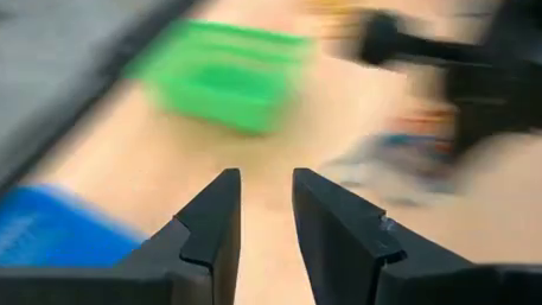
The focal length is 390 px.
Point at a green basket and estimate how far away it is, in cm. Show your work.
Location: (220, 68)
Opposite edges: (150, 49), (293, 89)
Span in pixels = √((293 − 150)² + (89 − 49)²) = 148 px
Actual span ≈ 16.9 cm
Depth = focal length × actual span ÷ span in pixels = 390 × 16.9 ÷ 148 = 44.5 cm
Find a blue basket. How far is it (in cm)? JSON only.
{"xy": [38, 229], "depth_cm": 31.9}
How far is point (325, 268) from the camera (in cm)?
8.0
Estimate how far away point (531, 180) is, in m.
0.319
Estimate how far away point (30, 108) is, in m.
1.813
